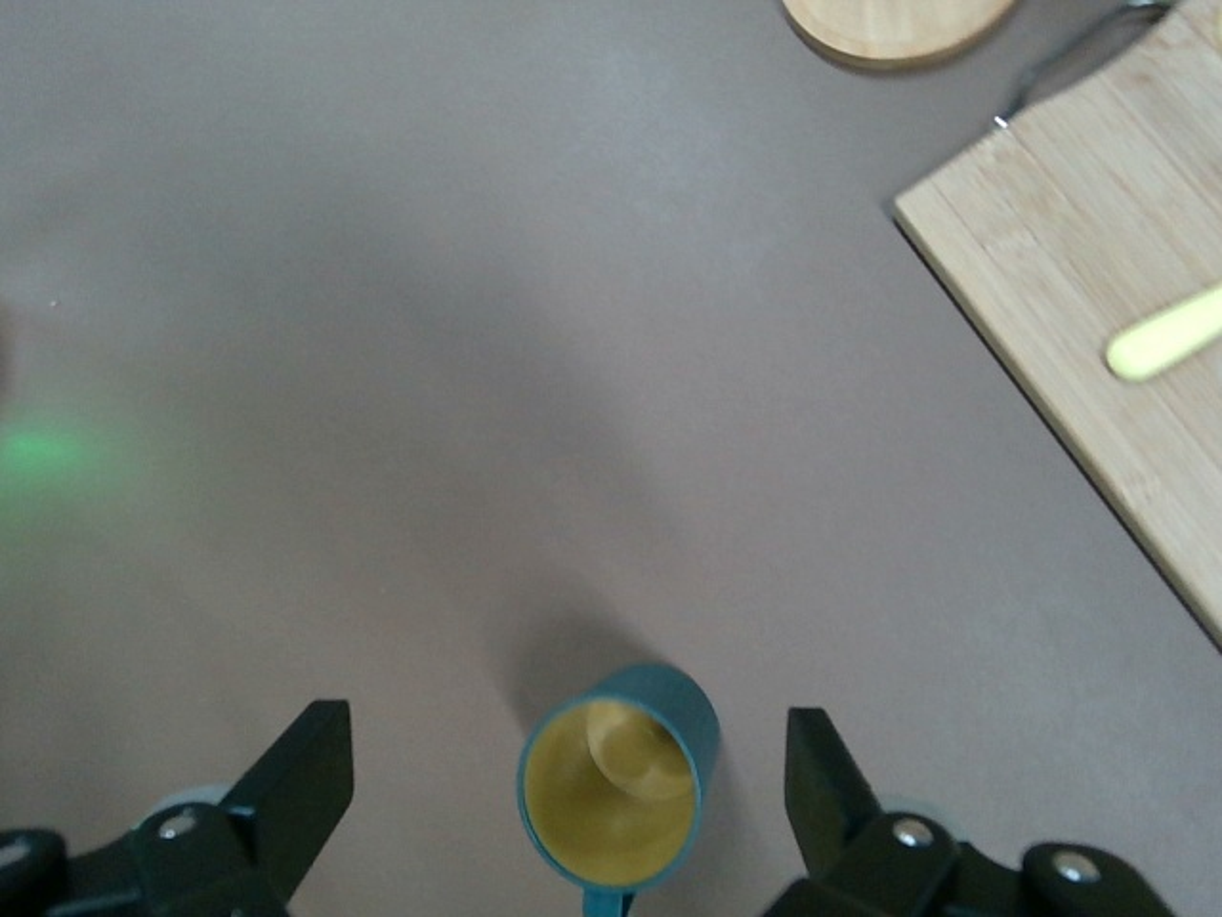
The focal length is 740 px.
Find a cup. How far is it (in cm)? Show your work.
Pixel: (615, 799)
Opposite edges: (539, 850), (716, 722)
Span in the image = sqrt((716 - 539)**2 + (850 - 722)**2) = 218 px
Actual span ~ 10.8 cm
Distance from the camera = focal length * actual span / span in the image = 740 * 10.8 / 218 = 36.7 cm
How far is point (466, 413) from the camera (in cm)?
44.7
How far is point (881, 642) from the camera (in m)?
0.379
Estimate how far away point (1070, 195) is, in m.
0.362
